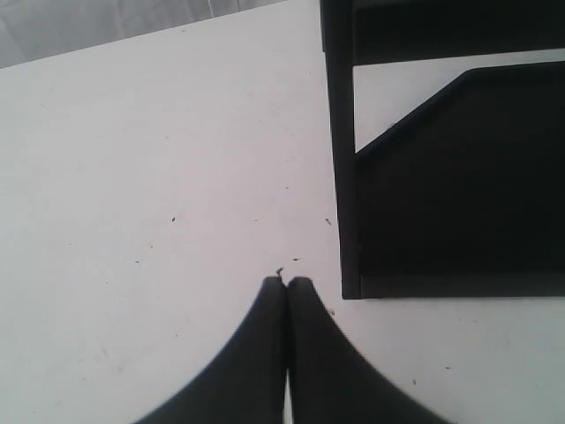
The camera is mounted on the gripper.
Question: how far away is the spot at x=375, y=47 from the camera in this shot
Measure in centimetres. Number only.
Answer: 23.1

Question: Taking the spot at x=69, y=402 as the closer one, how much farther is the spot at x=196, y=120 (centimetres)? Number only.
Answer: 23.3

Question: Is the spot at x=538, y=182 at a shallower depth than the spot at x=86, y=145?
Answer: yes

Question: I need to know: is the spot at x=277, y=65 over 35 cm from the camera?
Answer: yes

Question: i need the depth for the spot at x=28, y=13
Measure in centimetres. Number only.
Answer: 67.6

Question: Kindly provide the distance between the spot at x=28, y=13 and the spot at x=538, y=182. Measure in centimetres. Number only.
Answer: 72.8

Question: Please estimate how far the spot at x=277, y=65 lies from the spot at x=69, y=402. Measure in centimetres. Number only.
Answer: 43.9

